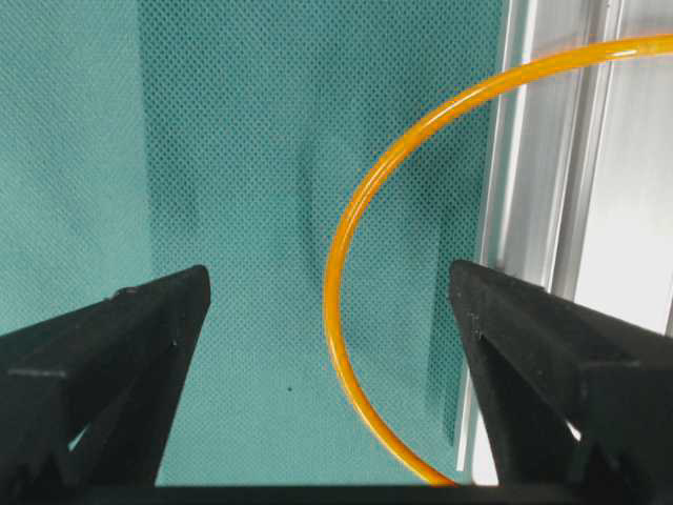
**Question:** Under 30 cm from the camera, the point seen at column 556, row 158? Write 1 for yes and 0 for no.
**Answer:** 1

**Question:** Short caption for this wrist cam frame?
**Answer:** Curved orange tube between black gripper fingers

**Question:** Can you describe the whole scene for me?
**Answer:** Two black gripper fingers reach in from the lower left and lower right over a teal textured surface. A glossy orange tube or cable curves between them, from the bottom edge up to the right edge. On the right it passes over a silvery and clear strip next to a white panel.

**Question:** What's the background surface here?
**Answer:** Teal, fabric-like textured surface

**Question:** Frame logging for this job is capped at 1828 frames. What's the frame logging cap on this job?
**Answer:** The cap is 1828 frames.

